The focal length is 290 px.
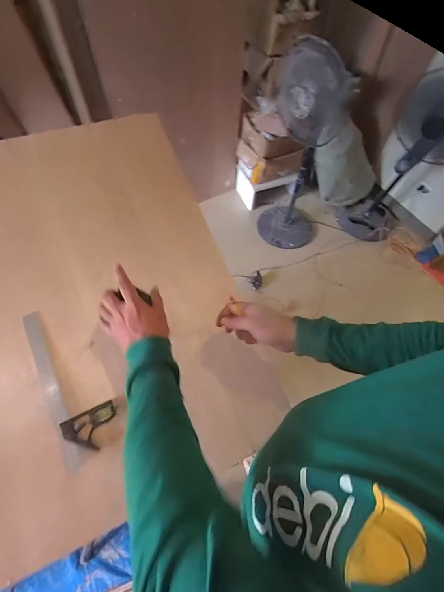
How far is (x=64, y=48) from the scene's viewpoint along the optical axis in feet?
4.096

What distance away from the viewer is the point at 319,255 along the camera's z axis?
184.7 cm

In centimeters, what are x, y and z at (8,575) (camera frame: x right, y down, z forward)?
(-31.7, 41.4, 42.4)

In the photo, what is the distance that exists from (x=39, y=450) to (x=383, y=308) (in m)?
1.907

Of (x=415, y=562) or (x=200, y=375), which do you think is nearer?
(x=415, y=562)

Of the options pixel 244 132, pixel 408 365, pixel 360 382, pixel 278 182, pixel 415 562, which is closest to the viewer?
pixel 415 562

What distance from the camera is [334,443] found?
0.965 ft

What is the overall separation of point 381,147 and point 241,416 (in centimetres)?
216.7

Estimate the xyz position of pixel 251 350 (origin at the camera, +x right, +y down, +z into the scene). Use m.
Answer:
(0.061, 0.113, 0.595)

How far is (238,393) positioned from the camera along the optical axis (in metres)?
0.584

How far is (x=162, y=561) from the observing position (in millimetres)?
215

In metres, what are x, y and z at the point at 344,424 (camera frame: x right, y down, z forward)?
(0.133, 0.139, 0.311)

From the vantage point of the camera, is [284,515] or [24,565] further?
[24,565]

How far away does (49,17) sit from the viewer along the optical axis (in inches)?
46.72

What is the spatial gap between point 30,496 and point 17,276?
1.320 ft

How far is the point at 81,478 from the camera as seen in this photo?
49.2 centimetres

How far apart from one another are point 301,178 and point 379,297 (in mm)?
899

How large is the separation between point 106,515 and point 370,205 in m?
2.063

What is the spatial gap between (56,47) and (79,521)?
1.729 meters

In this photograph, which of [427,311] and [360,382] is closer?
[360,382]

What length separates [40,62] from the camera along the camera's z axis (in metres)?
1.270

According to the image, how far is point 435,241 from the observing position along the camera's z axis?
6.002 feet

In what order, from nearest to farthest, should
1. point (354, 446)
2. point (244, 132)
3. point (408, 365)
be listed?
point (354, 446), point (408, 365), point (244, 132)
